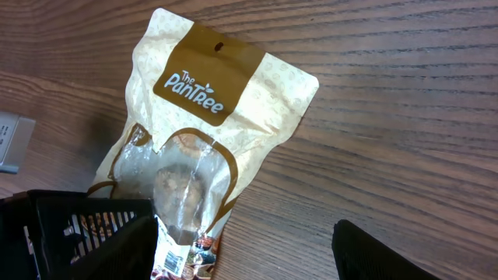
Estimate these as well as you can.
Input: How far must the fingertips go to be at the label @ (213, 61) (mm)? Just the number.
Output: 133
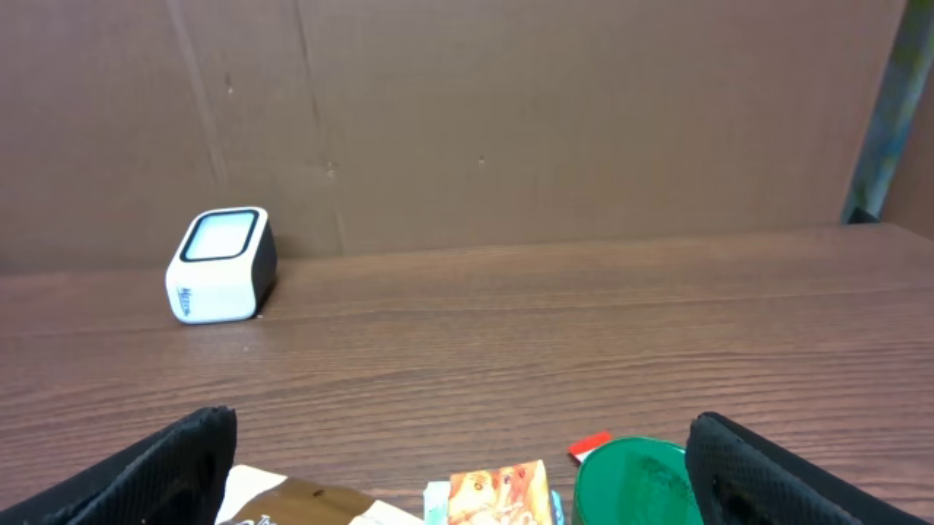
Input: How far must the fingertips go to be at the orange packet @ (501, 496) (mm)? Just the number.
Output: 158
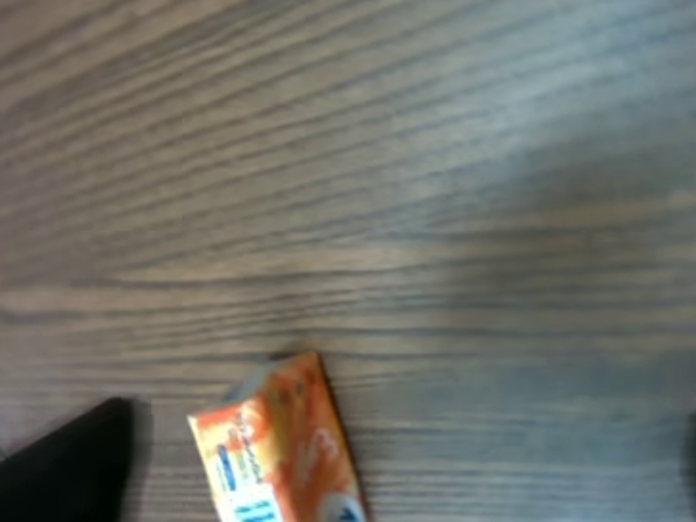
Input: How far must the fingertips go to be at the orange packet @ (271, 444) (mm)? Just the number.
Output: 113
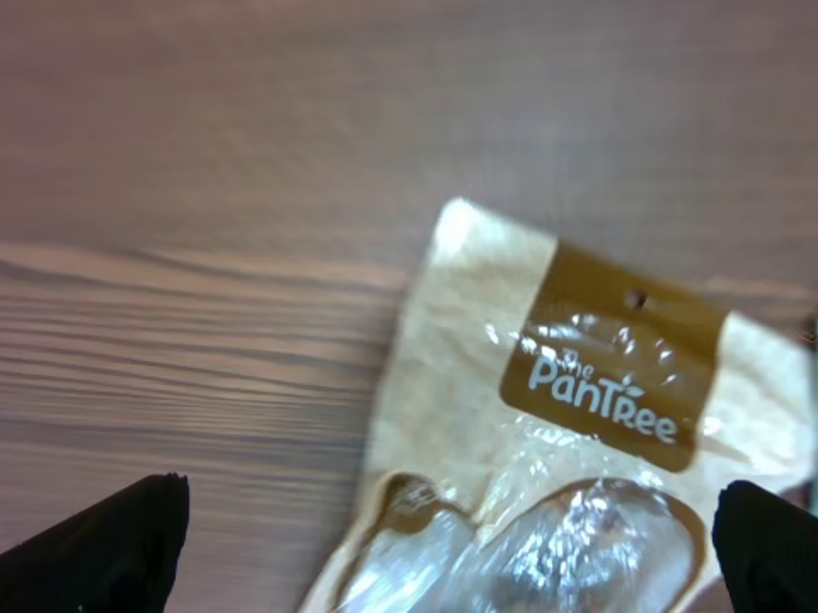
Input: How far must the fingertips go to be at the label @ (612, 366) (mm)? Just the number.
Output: 117
